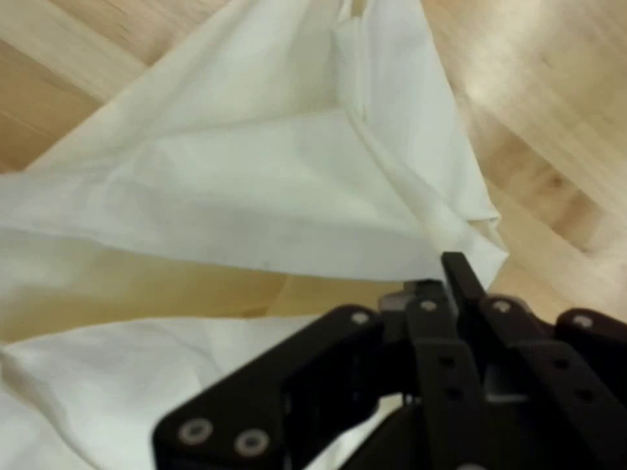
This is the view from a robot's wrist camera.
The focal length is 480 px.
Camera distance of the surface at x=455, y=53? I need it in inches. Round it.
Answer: approx. 9 inches
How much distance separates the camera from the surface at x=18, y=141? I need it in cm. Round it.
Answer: approx. 24 centimetres
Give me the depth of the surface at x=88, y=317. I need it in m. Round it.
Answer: approx. 0.25 metres
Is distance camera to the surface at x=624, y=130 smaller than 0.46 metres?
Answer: yes
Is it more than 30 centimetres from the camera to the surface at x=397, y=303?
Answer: no
